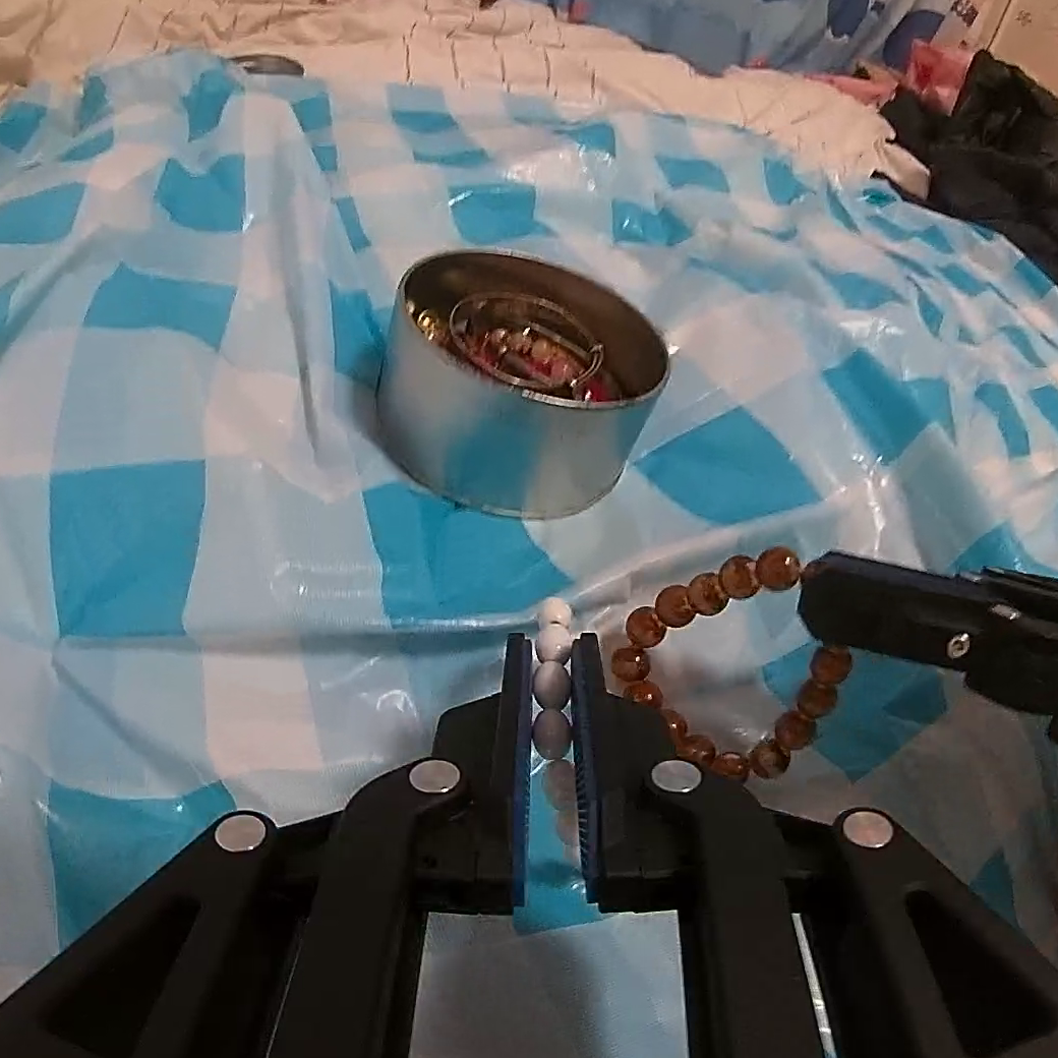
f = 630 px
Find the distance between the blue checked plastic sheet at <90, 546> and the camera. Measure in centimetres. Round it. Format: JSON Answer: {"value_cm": 15}
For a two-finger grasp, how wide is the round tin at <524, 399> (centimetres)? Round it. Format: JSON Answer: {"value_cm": 9}
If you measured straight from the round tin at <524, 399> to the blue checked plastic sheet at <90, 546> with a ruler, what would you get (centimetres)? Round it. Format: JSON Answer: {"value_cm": 14}
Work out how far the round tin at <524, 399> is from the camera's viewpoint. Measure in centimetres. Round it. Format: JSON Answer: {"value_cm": 17}
